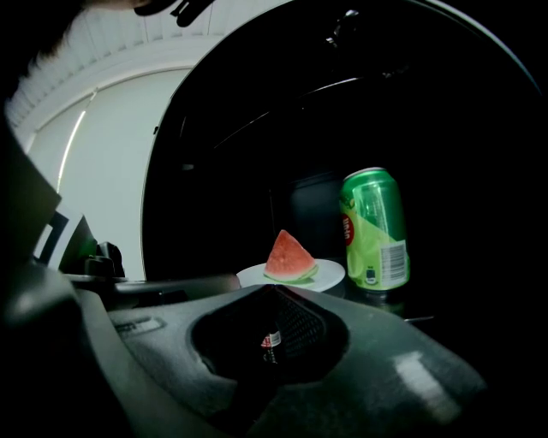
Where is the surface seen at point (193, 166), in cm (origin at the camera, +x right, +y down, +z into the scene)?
(-13.8, -9.0, 19.0)

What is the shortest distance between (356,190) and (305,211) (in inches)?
9.04

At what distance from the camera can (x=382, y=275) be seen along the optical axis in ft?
0.28

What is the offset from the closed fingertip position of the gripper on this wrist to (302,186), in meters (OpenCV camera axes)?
(0.083, -0.143, 0.233)

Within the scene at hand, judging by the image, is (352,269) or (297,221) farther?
(297,221)

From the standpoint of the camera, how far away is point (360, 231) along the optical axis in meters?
0.10

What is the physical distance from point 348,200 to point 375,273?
0.07 meters

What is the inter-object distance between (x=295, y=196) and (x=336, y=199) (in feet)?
0.35

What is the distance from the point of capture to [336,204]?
0.956 feet

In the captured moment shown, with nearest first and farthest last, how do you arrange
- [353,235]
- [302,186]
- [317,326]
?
[317,326], [353,235], [302,186]

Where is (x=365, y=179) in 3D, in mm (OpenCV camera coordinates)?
(81, -36, 100)

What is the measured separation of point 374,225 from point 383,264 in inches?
1.34

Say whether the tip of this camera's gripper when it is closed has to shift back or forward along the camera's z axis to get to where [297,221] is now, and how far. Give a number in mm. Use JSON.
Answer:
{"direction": "forward", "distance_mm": 237}

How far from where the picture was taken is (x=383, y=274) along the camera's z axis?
0.09 m

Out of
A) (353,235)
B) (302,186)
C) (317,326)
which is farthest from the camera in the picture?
(302,186)

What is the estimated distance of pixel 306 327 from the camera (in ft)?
0.22

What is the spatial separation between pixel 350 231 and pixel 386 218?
3.4 centimetres

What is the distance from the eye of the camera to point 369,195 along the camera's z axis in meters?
0.10

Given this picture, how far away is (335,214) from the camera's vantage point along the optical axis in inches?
11.47

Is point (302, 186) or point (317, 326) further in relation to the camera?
point (302, 186)

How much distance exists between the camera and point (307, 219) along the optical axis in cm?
32.8

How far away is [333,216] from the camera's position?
293 mm

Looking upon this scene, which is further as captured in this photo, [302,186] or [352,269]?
[302,186]

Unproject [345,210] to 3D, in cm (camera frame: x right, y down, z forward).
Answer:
(6.9, -0.9, 11.7)

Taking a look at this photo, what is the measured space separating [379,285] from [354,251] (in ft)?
0.12

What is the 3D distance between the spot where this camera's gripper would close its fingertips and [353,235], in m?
0.09
